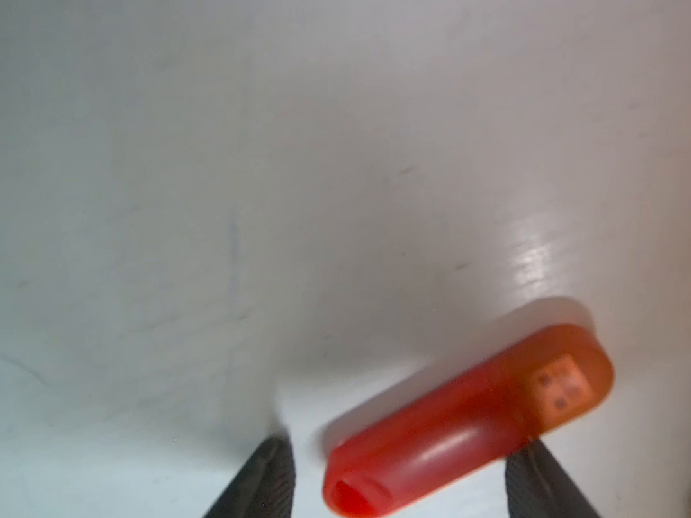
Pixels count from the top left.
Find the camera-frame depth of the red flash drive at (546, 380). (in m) 0.080 metres
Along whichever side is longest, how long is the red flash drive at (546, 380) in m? 0.063 metres
